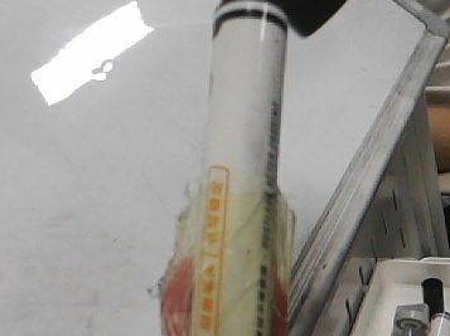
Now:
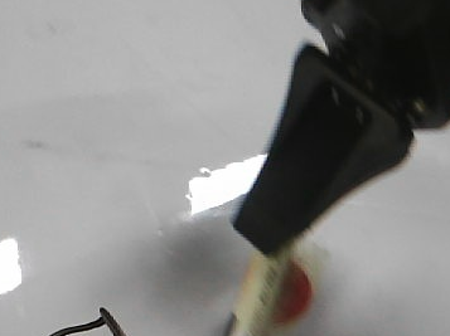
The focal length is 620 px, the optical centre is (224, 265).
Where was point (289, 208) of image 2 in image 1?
moved
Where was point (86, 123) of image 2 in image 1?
out of view
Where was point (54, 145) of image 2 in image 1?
out of view
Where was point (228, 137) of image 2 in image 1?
out of view
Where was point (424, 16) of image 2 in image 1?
moved
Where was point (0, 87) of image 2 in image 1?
out of view
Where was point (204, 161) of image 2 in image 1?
out of view
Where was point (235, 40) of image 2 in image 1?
out of view
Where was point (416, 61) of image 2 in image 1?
moved
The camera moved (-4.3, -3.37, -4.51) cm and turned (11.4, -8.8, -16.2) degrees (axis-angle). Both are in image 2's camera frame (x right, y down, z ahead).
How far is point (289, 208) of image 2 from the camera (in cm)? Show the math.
In image 1: it moved, so can't triangulate
Depth ≈ 24.8 cm
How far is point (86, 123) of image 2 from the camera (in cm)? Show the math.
In image 1: out of view, so can't triangulate
Depth ≈ 32.2 cm
